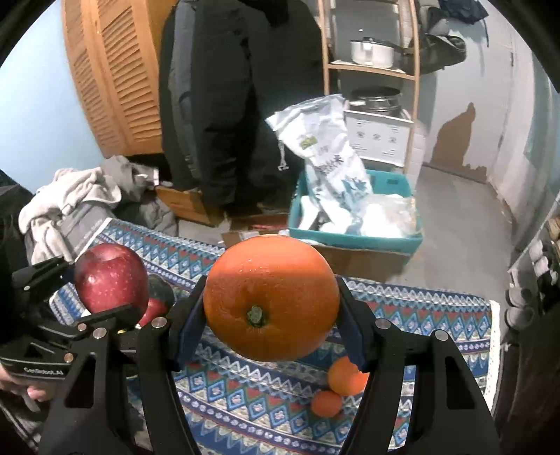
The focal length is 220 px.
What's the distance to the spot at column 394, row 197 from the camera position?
Its depth is about 43.9 centimeters.
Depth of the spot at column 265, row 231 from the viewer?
Roughly 78.6 centimeters from the viewpoint.
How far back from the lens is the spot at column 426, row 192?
The depth is 106.1 centimeters.
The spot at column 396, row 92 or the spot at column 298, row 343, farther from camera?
Looks like the spot at column 396, row 92.
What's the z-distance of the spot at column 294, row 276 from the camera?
I'd say 8.0 centimeters.
